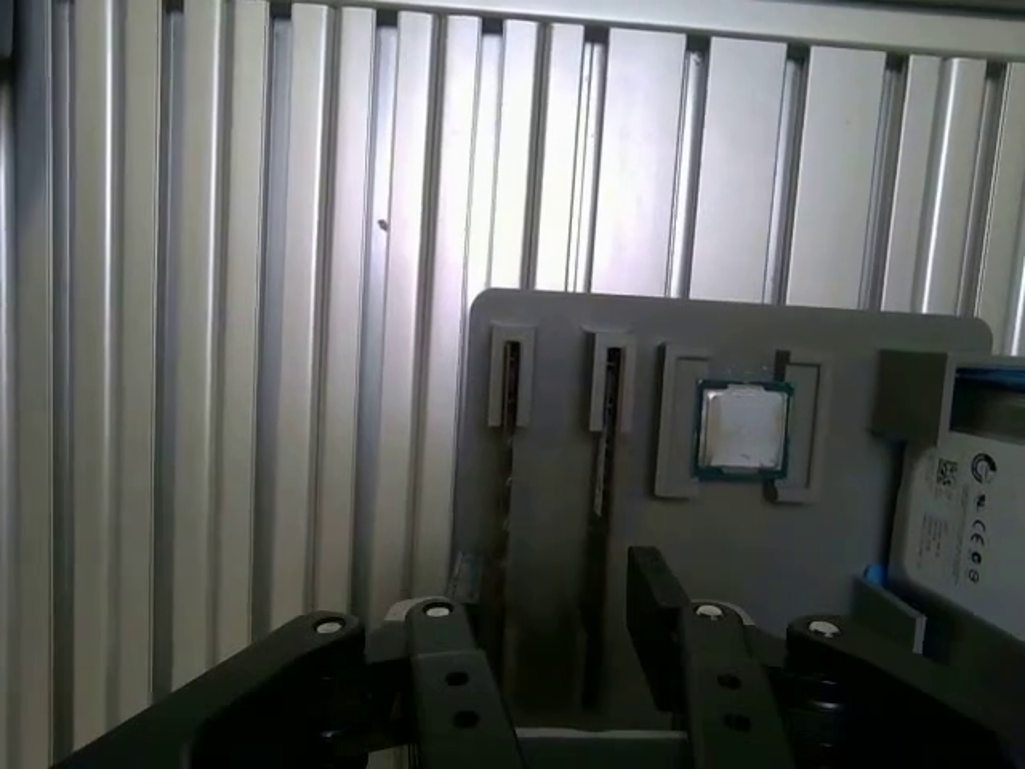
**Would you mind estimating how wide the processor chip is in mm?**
34 mm

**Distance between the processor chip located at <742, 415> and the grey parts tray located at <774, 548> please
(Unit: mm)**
59 mm

